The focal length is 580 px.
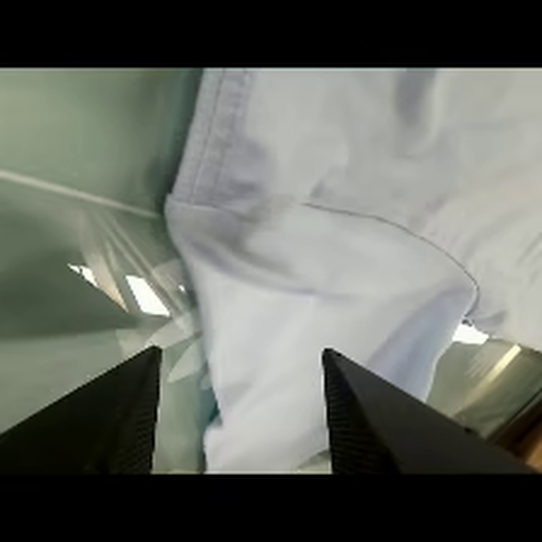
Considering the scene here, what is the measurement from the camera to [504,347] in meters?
0.47

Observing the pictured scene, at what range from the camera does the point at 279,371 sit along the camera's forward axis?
25.5 cm

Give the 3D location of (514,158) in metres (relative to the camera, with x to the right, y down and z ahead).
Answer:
(0.121, -0.056, 0.268)

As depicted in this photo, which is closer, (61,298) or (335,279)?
(61,298)

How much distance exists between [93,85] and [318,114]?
0.232 feet

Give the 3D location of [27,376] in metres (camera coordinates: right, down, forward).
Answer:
(-0.064, 0.027, 0.165)

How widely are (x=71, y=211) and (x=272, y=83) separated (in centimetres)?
6.1

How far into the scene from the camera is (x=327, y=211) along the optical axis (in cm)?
20.4

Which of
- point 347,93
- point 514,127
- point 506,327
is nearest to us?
point 347,93

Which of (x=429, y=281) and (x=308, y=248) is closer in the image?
(x=308, y=248)

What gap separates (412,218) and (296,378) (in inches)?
3.51

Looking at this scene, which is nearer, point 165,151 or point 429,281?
point 165,151

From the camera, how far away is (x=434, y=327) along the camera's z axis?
12.91 inches

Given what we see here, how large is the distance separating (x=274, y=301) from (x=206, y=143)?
0.273ft

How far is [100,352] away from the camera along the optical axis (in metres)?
0.18

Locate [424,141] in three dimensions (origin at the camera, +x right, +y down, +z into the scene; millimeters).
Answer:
(63, -51, 214)

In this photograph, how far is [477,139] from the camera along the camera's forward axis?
23.6 cm

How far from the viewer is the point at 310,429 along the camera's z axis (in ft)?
1.05

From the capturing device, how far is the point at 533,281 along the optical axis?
1.312 feet

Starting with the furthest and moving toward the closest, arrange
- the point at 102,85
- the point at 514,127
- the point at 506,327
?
the point at 506,327 > the point at 514,127 > the point at 102,85

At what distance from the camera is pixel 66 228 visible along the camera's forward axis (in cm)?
14.1

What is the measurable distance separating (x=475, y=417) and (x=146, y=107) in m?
0.53

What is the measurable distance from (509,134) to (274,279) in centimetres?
12.8
